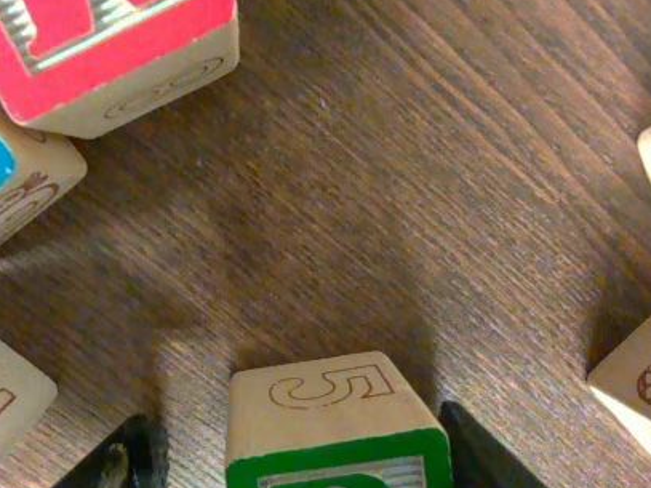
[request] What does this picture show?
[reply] It shows wooden toy blocks with printed and coloured faces scattered on a dark wood-grain surface, with a gripper reaching in from the bottom.
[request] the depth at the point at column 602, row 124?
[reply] approximately 4.0 in
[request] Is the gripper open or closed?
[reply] The gripper is open.
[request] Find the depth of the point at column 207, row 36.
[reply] approximately 2.4 in
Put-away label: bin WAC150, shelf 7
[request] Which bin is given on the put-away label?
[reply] The bin is WAC150.
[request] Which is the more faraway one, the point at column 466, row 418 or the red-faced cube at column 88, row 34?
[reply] the point at column 466, row 418
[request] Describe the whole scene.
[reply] Several wooden toy blocks lie spread out on a dark brown wood-grain surface, some of them cut off by the edges of the photo. A block with a red face is at the top left, and one with a green face is at the bottom. Dark gripper fingers are partly visible at the bottom edge, on either side of the green-faced block.
